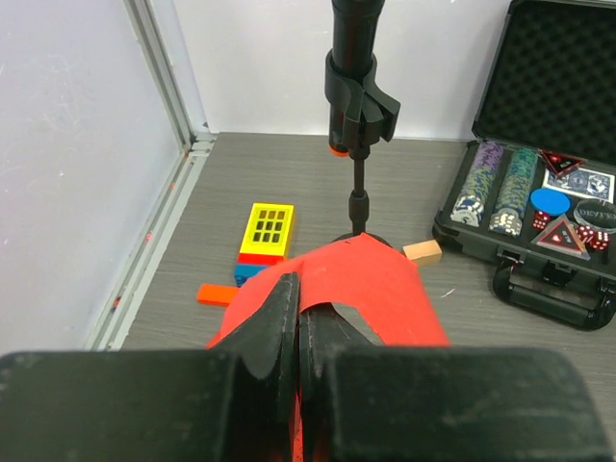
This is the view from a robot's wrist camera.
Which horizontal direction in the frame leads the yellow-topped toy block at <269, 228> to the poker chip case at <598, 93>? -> Right
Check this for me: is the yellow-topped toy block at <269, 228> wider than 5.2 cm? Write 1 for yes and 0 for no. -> 1
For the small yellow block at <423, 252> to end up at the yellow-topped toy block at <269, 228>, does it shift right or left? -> Left
